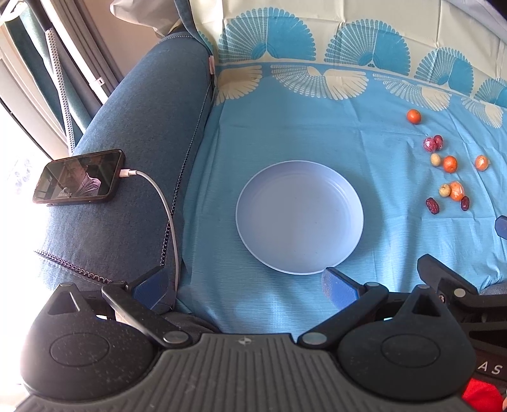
1. What's the minimum gripper opening that fits around the pale blue plate @ (x=300, y=213)?
About 0.198 metres.
2. Which has the larger distance to the camera, the wrinkled red date @ (x=433, y=208) or the blue cloth @ (x=363, y=136)?
The blue cloth.
